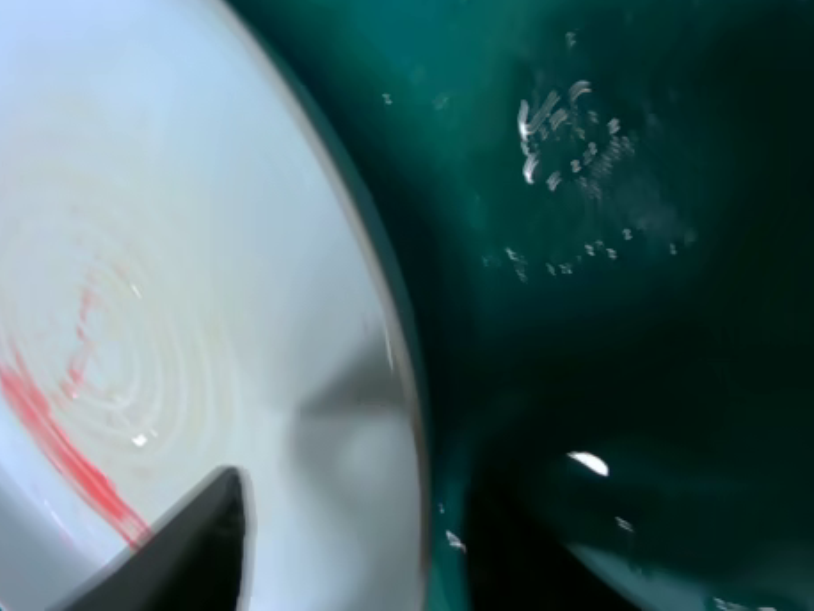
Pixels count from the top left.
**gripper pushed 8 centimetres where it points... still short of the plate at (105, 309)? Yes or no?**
No.

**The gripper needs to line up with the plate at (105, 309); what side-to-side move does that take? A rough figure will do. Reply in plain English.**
It's 5 centimetres left.

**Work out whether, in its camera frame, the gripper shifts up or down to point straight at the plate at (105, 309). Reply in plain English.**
Shift up, then it points at the plate at (105, 309).

